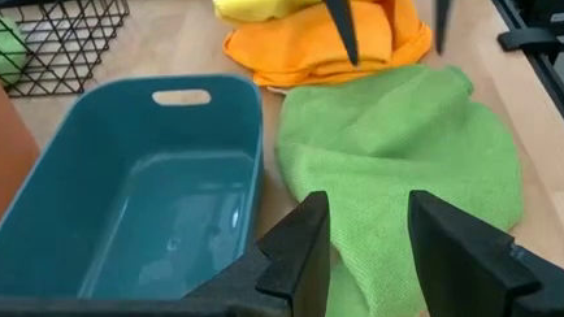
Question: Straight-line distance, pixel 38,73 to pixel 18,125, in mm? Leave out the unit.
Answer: 153

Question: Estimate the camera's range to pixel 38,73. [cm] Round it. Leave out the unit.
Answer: 52

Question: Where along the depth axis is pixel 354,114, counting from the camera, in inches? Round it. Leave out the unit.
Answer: 14

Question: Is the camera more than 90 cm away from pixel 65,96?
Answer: No.

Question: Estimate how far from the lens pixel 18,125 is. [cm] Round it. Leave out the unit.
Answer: 39

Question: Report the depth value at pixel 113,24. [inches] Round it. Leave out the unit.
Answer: 23

